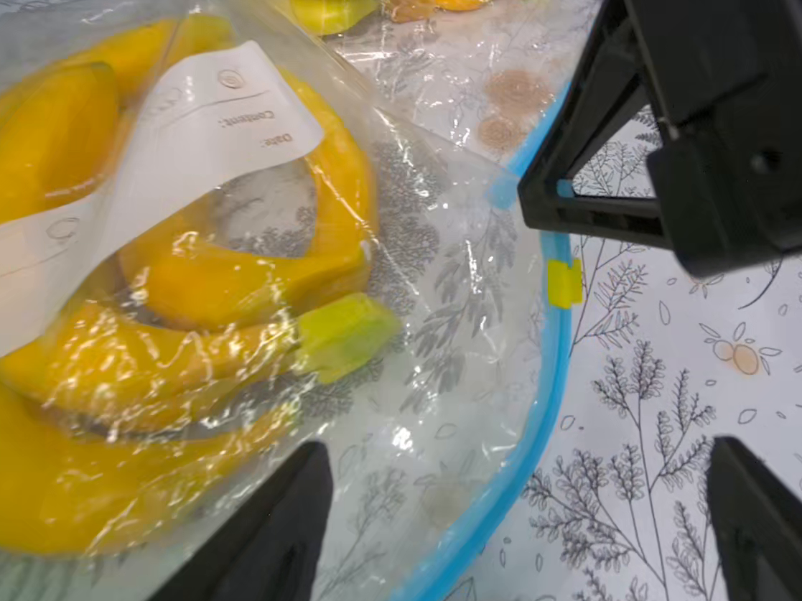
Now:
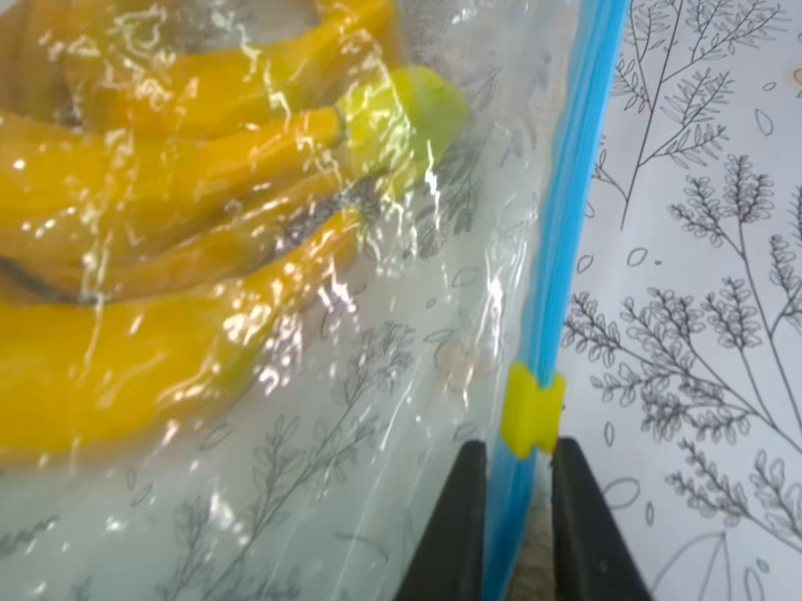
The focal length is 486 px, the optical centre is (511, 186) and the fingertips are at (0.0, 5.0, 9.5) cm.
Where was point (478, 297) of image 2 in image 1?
[457, 450]
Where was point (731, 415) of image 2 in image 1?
[618, 550]
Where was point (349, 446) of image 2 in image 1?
[360, 566]
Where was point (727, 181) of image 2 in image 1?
[634, 362]
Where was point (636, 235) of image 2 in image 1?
[568, 404]
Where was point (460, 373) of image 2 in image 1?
[442, 513]
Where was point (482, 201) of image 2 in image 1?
[462, 365]
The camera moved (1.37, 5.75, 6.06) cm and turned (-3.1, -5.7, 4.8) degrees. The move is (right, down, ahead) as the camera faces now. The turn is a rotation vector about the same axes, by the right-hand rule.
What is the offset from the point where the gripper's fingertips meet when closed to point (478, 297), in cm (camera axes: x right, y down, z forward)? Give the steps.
Match in image 1: (457, 450)
Lens distortion: small, but non-square pixels can throw off triangulation
Estimated depth ≈ 13.5 cm
Right of the camera ≈ -0.9 cm
Down from the camera ≈ 2.9 cm
From the fingertips = (right, down, depth) − fingertips = (-0.9, 2.9, 13.5) − (0.0, 5.0, 9.5) = (-0.9, -2.1, 4.0) cm
Between the fingers? no
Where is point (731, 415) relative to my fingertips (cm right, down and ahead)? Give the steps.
Match in image 1: (618, 550)
Lens distortion: small, but non-square pixels can throw off triangulation
Estimated depth ≈ 11.3 cm
Right of the camera ≈ 5.1 cm
Down from the camera ≈ 5.0 cm
From the fingertips = (right, down, depth) − fingertips = (5.1, 5.0, 11.3) − (0.0, 5.0, 9.5) = (5.1, 0.0, 1.8) cm
Between the fingers? no
